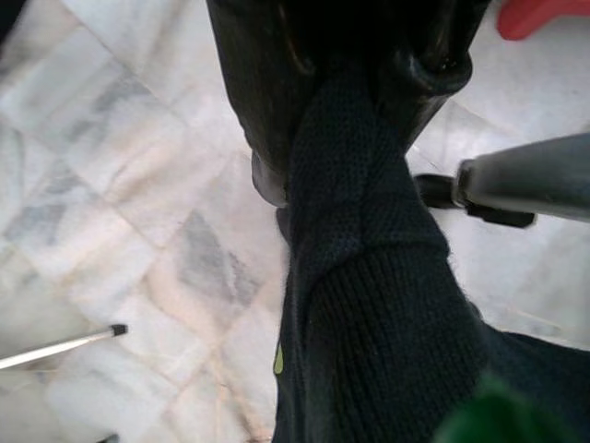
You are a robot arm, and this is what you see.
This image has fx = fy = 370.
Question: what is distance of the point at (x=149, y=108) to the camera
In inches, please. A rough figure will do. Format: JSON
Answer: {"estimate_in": 33}

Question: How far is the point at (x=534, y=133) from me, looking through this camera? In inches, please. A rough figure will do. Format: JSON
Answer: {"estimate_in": 30}

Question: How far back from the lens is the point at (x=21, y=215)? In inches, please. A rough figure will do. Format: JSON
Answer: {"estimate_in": 35}

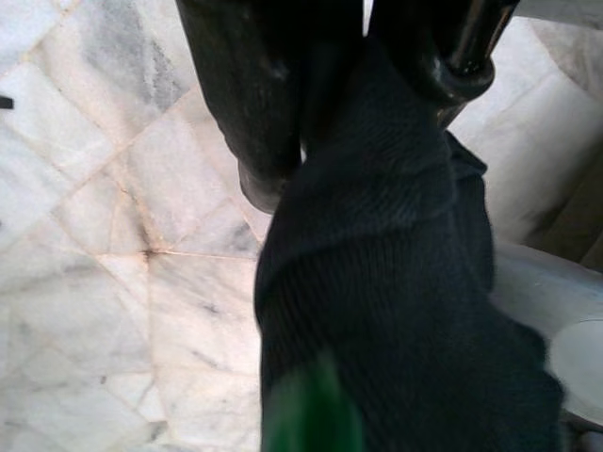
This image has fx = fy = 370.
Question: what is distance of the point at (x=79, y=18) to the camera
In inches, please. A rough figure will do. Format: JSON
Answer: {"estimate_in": 28}

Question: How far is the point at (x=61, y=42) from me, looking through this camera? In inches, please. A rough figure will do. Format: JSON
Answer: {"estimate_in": 28}

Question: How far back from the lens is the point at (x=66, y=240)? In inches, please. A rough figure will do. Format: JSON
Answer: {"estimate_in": 35}

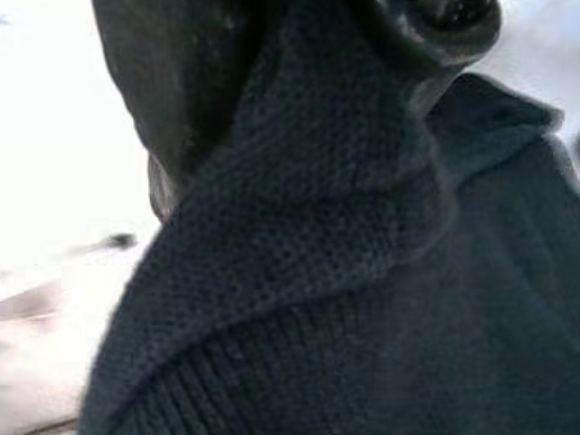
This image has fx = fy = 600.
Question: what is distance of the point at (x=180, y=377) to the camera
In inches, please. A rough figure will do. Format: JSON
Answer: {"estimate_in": 2}

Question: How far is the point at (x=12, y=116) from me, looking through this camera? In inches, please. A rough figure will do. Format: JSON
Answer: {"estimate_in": 36}

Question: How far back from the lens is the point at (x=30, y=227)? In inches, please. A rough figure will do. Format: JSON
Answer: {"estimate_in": 38}

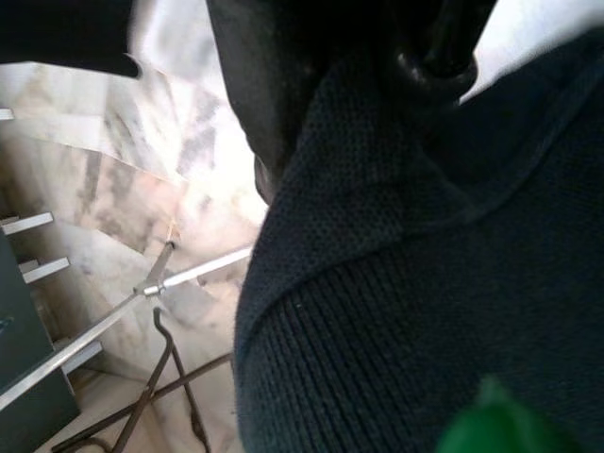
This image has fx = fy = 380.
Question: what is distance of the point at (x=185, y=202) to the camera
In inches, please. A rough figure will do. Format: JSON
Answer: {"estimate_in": 42}

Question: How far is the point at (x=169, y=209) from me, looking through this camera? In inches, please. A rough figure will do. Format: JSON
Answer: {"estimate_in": 44}

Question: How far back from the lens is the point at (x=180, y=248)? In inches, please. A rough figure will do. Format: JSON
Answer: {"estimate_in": 45}

